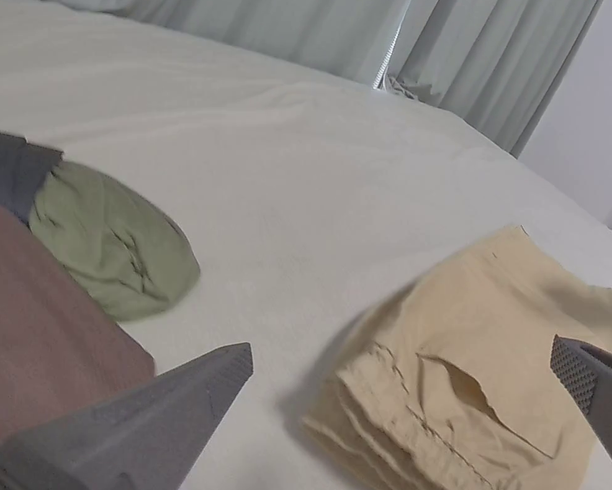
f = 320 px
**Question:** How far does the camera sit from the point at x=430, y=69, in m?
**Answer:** around 1.254 m

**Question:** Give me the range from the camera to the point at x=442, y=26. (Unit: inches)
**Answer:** around 43.1 in

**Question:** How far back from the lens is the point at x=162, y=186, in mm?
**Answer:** around 314 mm

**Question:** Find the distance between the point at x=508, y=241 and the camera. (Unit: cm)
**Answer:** around 42.4 cm

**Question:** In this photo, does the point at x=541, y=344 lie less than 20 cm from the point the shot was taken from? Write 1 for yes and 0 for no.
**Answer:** 0

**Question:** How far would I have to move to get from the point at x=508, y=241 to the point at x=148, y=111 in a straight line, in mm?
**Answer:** around 552 mm

